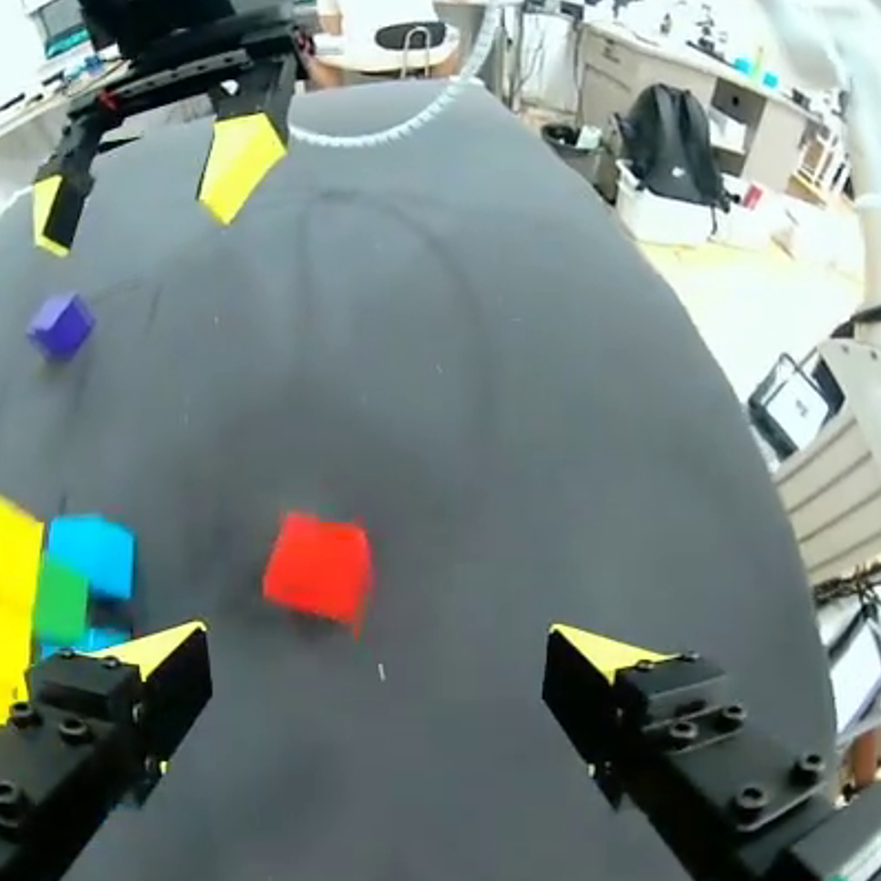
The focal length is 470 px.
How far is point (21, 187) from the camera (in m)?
1.92
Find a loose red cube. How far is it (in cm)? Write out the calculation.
Position in the image: (317, 567)
Endpoints: (307, 613), (339, 524)
Size in the image = √((339 - 307)² + (613 - 524)²) = 95 px
True size ≈ 3.4 cm
Distance from the camera = focal length × true size / size in the image = 470 × 3.4 / 95 = 16.8 cm
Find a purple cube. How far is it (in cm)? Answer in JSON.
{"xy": [56, 322], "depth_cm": 24.0}
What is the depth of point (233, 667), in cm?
17.2
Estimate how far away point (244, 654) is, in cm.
17.4
